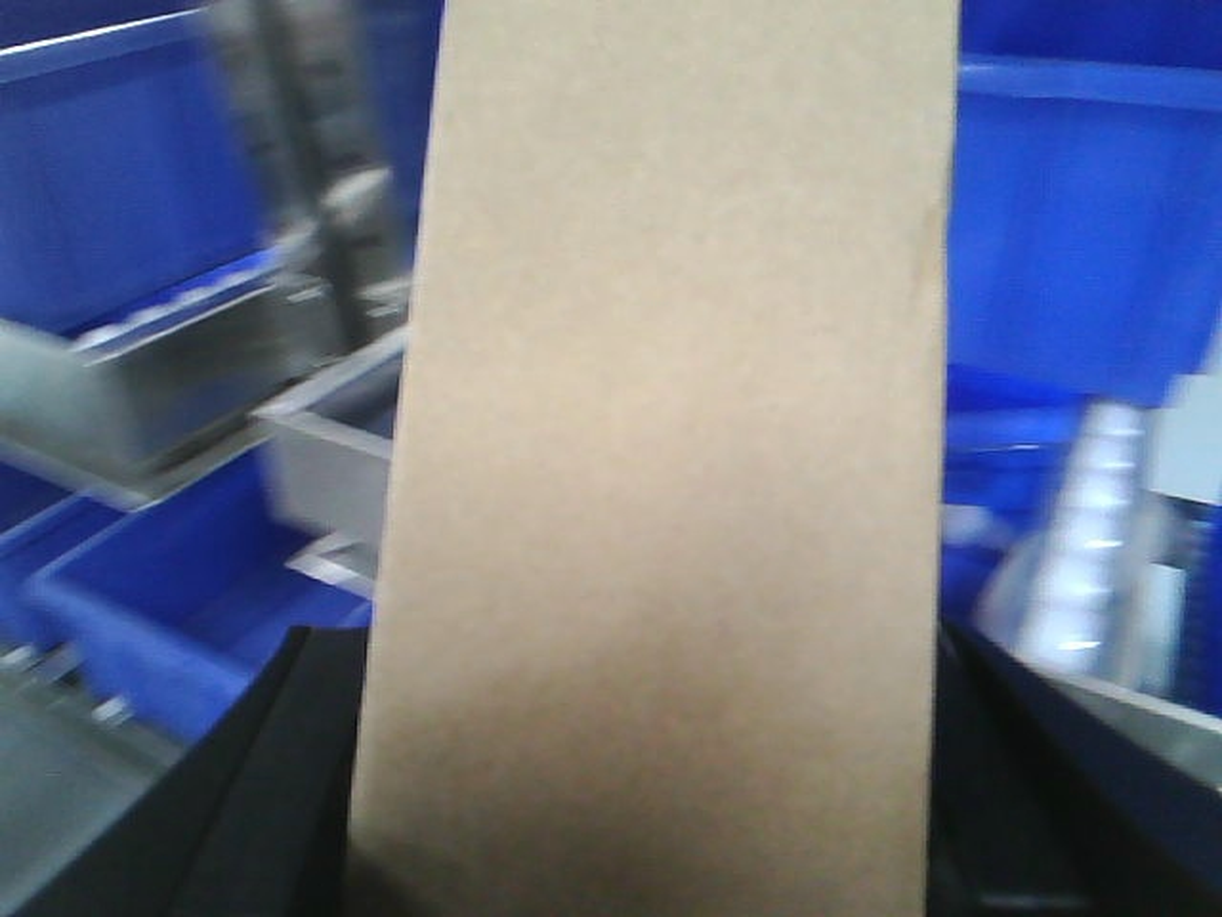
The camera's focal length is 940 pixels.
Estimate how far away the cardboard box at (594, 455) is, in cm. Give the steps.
Real span ≈ 4.8 cm
Edges: (395, 448), (939, 469)
Span in pixels = √((939 − 395)² + (469 − 448)²) = 544 px
Distance = focal length × real span / span in pixels = 940 × 4.8 / 544 = 8.3 cm
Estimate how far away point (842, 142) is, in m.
0.09
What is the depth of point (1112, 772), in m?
0.08
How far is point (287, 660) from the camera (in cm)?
9.6
